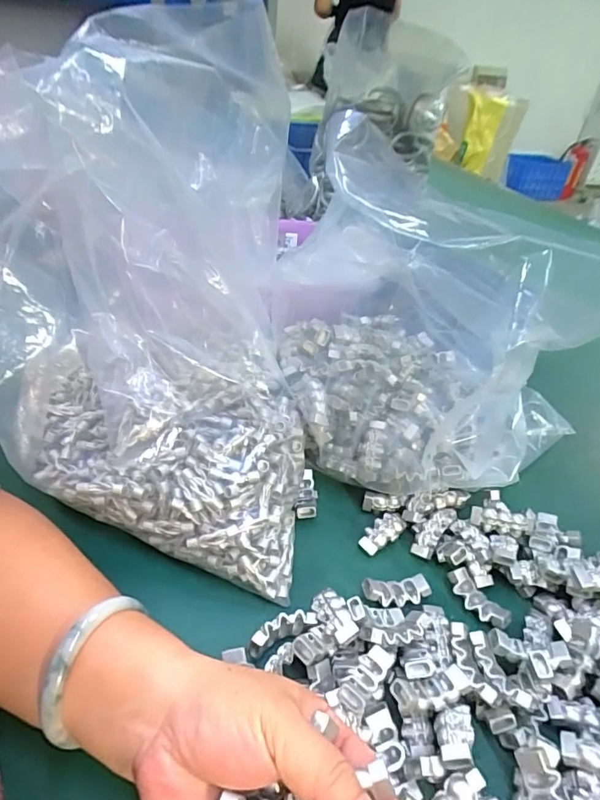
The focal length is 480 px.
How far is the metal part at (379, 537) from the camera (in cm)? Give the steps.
Edges: (361, 549), (401, 517)
Actual size ≈ 4.1 cm
Size in pixels = √((401 − 361)² + (549 − 517)²) = 51 px
Distance from the camera = focal length × actual size / size in pixels = 480 × 4.1 / 51 = 38.6 cm
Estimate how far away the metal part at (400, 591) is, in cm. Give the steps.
Edges: (363, 594), (431, 588)
Actual size ≈ 4.8 cm
Size in pixels = √((431 − 363)² + (594 − 588)²) = 68 px
Distance from the camera = focal length × actual size / size in pixels = 480 × 4.8 / 68 = 33.9 cm
